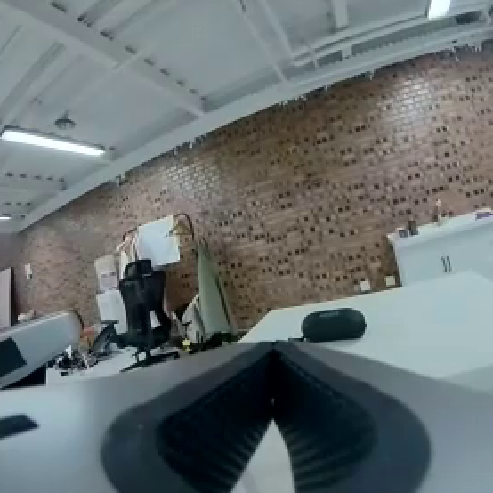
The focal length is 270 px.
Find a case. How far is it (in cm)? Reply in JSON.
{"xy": [331, 326], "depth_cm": 64.1}
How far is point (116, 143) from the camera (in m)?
3.567
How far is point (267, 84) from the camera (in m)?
2.899
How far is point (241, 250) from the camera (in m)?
2.926
